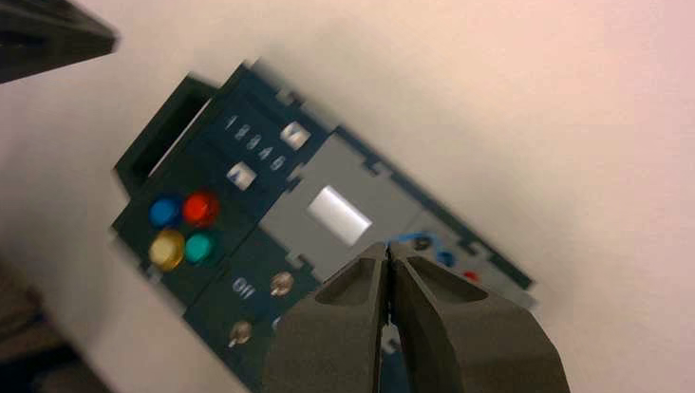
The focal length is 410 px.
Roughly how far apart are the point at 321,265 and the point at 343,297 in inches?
9.48

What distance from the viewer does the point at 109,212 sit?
482mm

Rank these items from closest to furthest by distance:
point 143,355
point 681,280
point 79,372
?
1. point 681,280
2. point 143,355
3. point 79,372

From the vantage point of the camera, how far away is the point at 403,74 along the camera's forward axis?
416 millimetres

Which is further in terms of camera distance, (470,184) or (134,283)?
(134,283)

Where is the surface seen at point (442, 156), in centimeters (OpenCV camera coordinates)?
(9.6, -4.1, 39.9)

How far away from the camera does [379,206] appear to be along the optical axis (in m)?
0.324

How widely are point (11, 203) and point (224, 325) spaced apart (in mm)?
367

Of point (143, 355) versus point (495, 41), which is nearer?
point (495, 41)

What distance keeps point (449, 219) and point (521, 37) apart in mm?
218

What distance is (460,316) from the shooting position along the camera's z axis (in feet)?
0.269

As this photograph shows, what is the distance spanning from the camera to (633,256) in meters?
0.352

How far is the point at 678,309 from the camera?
34.1 centimetres

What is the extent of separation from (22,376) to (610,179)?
29.84 inches

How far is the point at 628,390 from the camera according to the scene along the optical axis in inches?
13.61

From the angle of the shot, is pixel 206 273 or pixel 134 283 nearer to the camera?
pixel 206 273

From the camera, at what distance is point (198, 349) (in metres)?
0.441

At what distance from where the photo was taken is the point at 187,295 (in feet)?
1.165

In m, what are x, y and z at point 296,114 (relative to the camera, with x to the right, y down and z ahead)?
(-0.043, -0.071, 0.346)

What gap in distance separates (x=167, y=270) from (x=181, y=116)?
14.1 cm

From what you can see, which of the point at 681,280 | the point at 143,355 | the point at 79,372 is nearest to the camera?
the point at 681,280

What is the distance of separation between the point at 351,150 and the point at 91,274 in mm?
355

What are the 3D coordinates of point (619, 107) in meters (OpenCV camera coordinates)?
(0.258, -0.084, 0.365)
